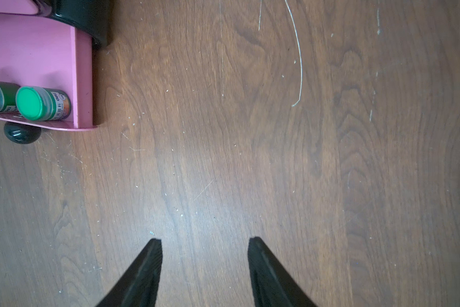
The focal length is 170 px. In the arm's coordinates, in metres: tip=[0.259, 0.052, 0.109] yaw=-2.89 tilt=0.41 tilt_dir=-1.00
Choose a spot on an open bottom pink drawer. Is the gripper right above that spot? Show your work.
Open bottom pink drawer: at (30, 50)
Spot straight below the gripper: (220, 193)
Offset right in the image ≈ -0.241 m
Offset up in the image ≈ 0.156 m
Image right, in the arm's axes = (cos(yaw), sin(yaw)) = (cos(-2.89), sin(-2.89)) = (-0.969, -0.249)
Image up, in the arm's axes = (-sin(yaw), cos(yaw)) = (0.249, -0.969)
Move = offset right * image right + offset up * image up = -0.241 * (-0.969, -0.249) + 0.156 * (0.249, -0.969) = (0.272, -0.091) m
Target = tip + move = (0.259, 0.052) + (0.272, -0.091) = (0.531, -0.039) m
Distance to move = sqrt(0.272^2 + (-0.091)^2) = 0.287 m
Lined up (within 0.02 m)? 0.287 >= 0.02, so no
